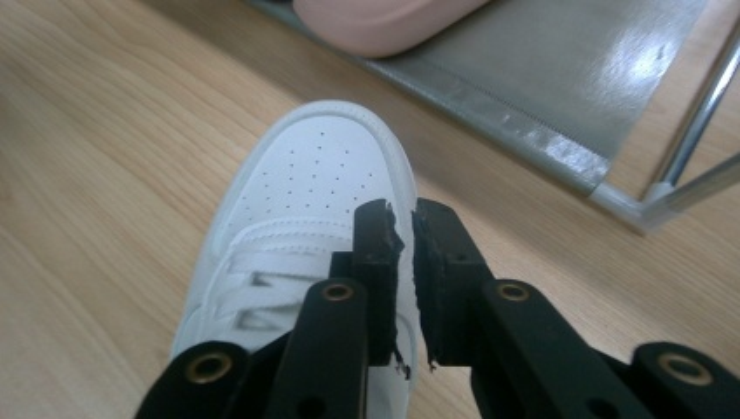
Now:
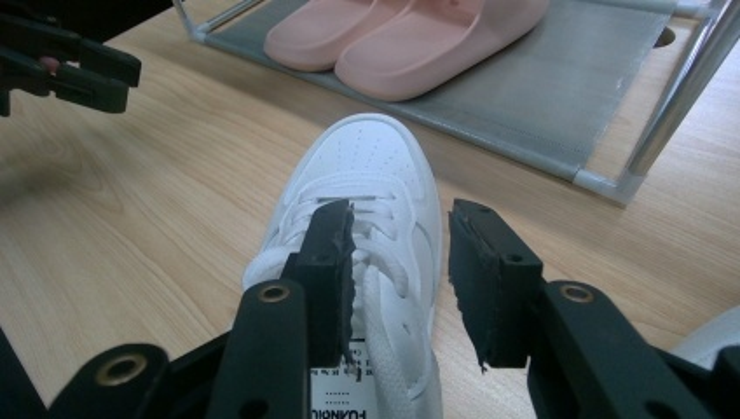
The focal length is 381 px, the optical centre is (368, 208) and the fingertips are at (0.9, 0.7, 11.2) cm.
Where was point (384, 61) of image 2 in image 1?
[360, 2]
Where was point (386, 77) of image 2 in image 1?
[363, 26]
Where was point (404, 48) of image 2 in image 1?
out of view
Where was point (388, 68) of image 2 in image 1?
[365, 13]
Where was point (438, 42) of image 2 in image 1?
out of view
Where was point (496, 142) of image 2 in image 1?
[500, 132]
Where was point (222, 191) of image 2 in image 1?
[144, 176]
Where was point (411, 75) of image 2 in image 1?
[395, 25]
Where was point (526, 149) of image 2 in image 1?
[536, 145]
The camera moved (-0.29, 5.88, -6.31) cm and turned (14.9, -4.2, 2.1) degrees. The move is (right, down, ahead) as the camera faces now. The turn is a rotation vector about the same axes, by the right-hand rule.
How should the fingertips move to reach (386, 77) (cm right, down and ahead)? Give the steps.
In image 1: (363, 26)
Lens distortion: small
Without the rotation = (363, 26) rotated by (-14.9, 4.2, -2.1) degrees = (386, 136)
Disparity in y = 136 - 77 = 59 px
Pixels from centre = 136 - 208 = -72 px
Depth = (focal length × move down - pixels from centre × move ahead) / disparity = (381 × 5.88 - (-72) × (-6.31)) / 59 = (2240.28 - 454.32) / 59 = 1785.96 / 59 = 30.3 cm
Right of the camera = (x - centre x) × depth / focal length = (386 - 368) × 30.3 / 381 = 1.4 cm
Down from the camera = (y - centre y) × depth / focal length = (77 - 208) × 30.3 / 381 = -10.4 cm
From the fingertips = (right, down, depth) - fingertips = (1.4, -10.4, 30.3) - (0.9, 0.7, 11.2) = (0.5, -11.1, 19.1) cm
Would the fingertips close on that exact spot? no
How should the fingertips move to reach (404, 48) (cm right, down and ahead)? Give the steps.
In image 1: out of view, so can't triangulate
Estimated depth ≈ 32.3 cm
Right of the camera = (x - centre x) × depth / focal length = (404 - 368) × 32.3 / 381 = 3.1 cm
Down from the camera = (y - centre y) × depth / focal length = (48 - 208) × 32.3 / 381 = -13.6 cm
From the fingertips = (right, down, depth) - fingertips = (3.1, -13.6, 32.3) - (0.9, 0.7, 11.2) = (2.2, -14.3, 21.1) cm
Would the fingertips close on that exact spot? no
